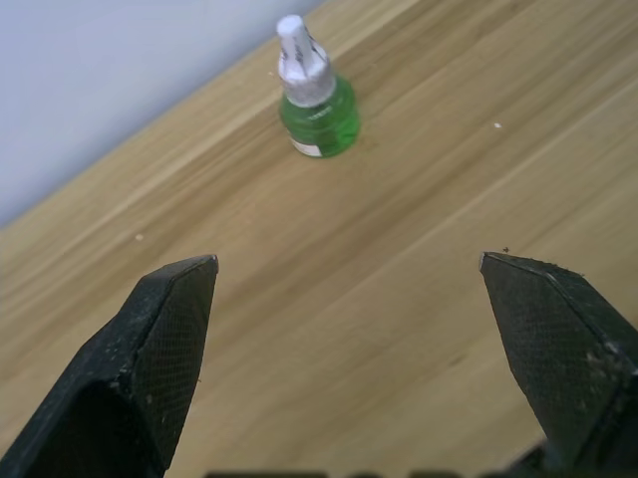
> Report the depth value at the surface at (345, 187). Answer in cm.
about 23.8 centimeters
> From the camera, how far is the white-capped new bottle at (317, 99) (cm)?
about 21.5 centimeters
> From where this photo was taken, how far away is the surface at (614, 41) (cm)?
about 22.7 centimeters
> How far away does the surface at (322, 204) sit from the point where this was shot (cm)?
about 23.7 centimeters
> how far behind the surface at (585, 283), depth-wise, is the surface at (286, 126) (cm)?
about 17.1 centimeters
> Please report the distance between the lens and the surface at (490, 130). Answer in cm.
about 22.6 centimeters
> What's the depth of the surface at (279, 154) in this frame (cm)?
about 26.2 centimeters
